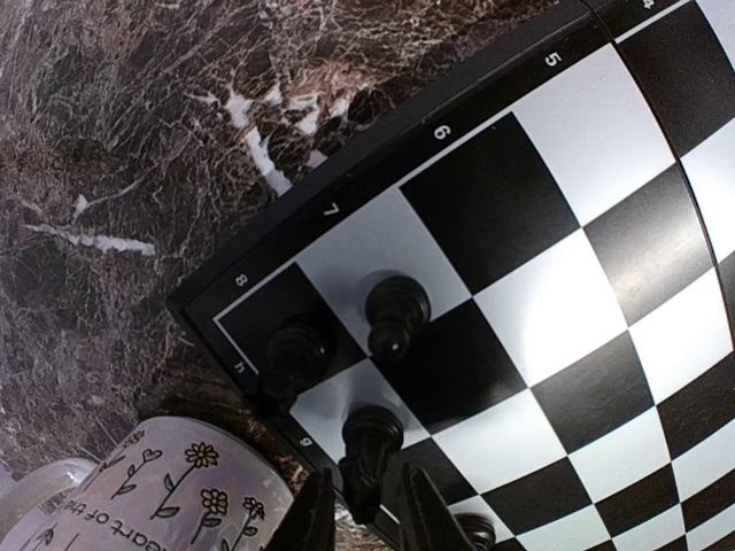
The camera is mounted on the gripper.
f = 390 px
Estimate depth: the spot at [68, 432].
That's 181 mm.

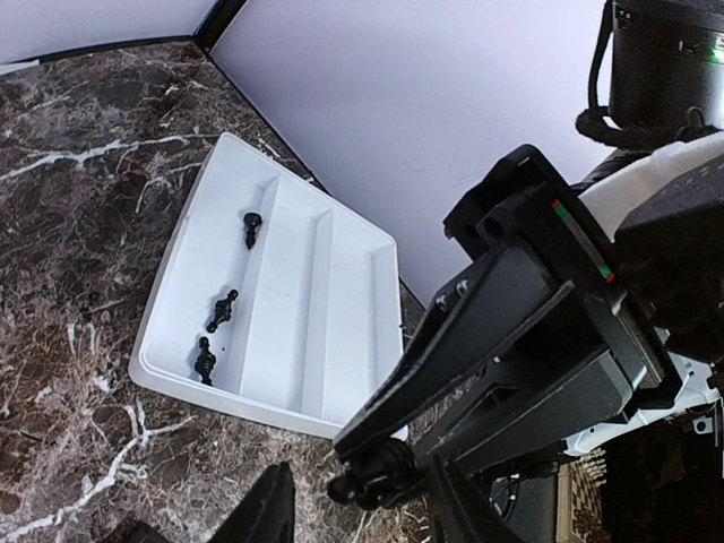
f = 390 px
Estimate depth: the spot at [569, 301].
That's 98 mm.

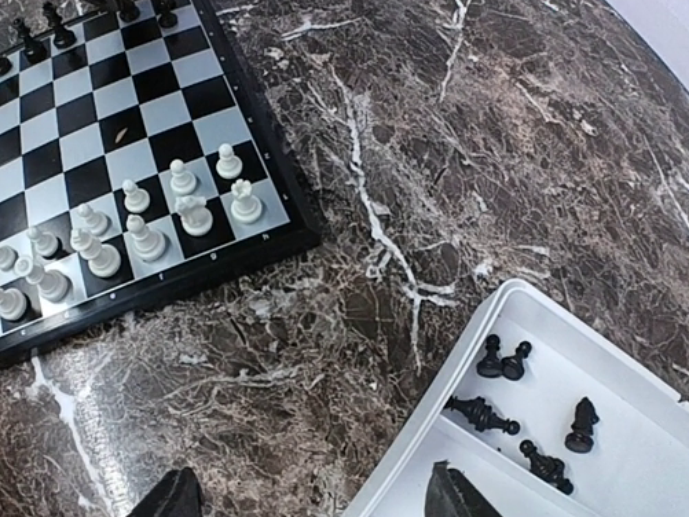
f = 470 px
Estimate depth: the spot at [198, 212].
That's 250 mm.

